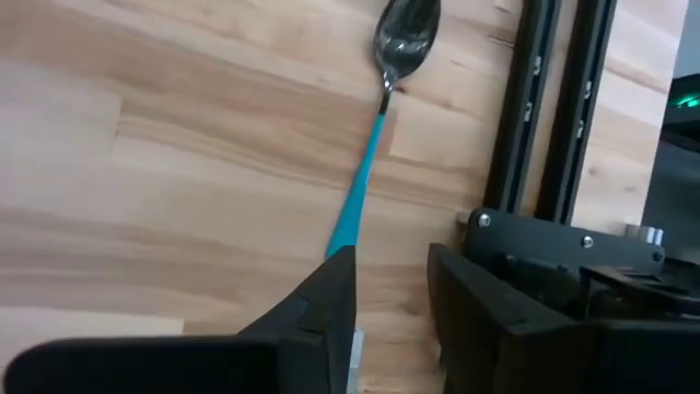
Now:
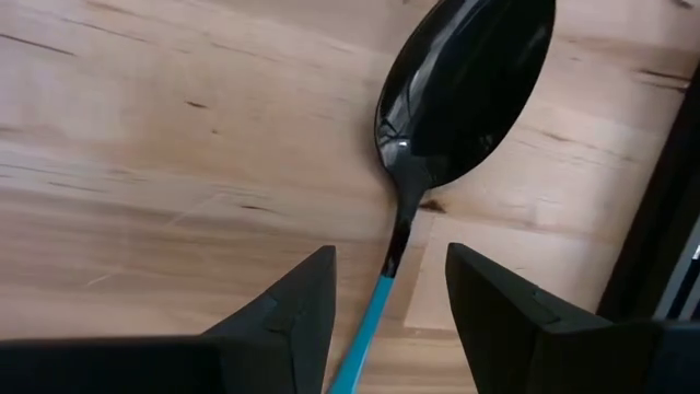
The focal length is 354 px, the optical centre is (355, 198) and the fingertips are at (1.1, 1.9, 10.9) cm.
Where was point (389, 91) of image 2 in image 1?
[387, 9]
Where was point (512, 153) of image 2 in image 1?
[436, 68]
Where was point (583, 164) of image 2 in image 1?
[471, 77]
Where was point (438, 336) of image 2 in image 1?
[408, 163]
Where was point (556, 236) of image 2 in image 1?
[462, 114]
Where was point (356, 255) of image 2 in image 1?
[363, 109]
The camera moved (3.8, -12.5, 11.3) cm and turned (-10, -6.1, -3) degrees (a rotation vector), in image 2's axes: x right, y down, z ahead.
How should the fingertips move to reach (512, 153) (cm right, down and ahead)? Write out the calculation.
Same point in image 1: (436, 68)
Lens distortion: small
Without the rotation = (436, 68) rotated by (10, 6.1, 3) degrees = (495, -8)
Disparity in y = -8 - 153 = -161 px
Pixels from centre = -8 - 198 = -206 px
Depth = (focal length · move down - pixels from centre · move ahead) / disparity = (354 · (-12.5) - (-206) · 11.3) / (-161) = (-4425 - (-2327.8)) / (-161) = -2097.2 / (-161) = 13.0 cm
Right of the camera = (x - centre x) · depth / focal length = (512 - 355) · 13.0 / 354 = 5.8 cm
Down from the camera = (y - centre y) · depth / focal length = (153 - 198) · 13.0 / 354 = -1.7 cm
From the fingertips = (right, down, depth) - fingertips = (5.8, -1.7, 13.0) - (1.1, 1.9, 10.9) = (4.7, -3.6, 2.1) cm
Between the fingers? no
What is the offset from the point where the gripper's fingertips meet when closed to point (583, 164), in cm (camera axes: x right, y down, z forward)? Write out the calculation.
Same point in image 1: (471, 77)
Lens distortion: small
Without the rotation = (471, 77) rotated by (10, 6.1, 3) degrees = (535, 4)
Disparity in y = 4 - 164 = -160 px
Pixels from centre = 4 - 198 = -194 px
Depth = (focal length · move down - pixels from centre · move ahead) / disparity = (354 · (-12.5) - (-194) · 11.3) / (-160) = (-4425 - (-2192.2)) / (-160) = -2232.8 / (-160) = 14.0 cm
Right of the camera = (x - centre x) · depth / focal length = (583 - 355) · 14.0 / 354 = 9.0 cm
Down from the camera = (y - centre y) · depth / focal length = (164 - 198) · 14.0 / 354 = -1.3 cm
From the fingertips = (right, down, depth) - fingertips = (9.0, -1.3, 14.0) - (1.1, 1.9, 10.9) = (7.9, -3.2, 3.1) cm
Between the fingers? no
